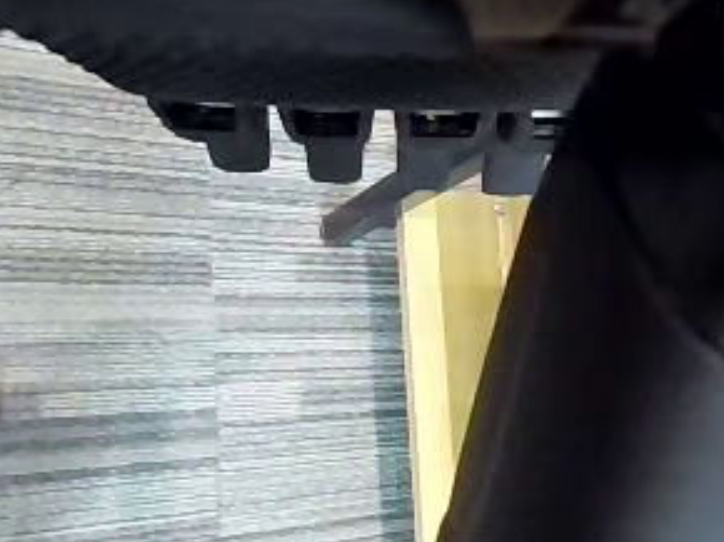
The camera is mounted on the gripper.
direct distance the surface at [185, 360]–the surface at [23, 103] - 0.220 m
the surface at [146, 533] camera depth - 0.555 m
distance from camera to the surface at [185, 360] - 0.581 m
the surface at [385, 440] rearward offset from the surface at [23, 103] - 0.088 m
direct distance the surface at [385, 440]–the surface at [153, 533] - 0.198 m
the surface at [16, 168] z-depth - 0.547 m
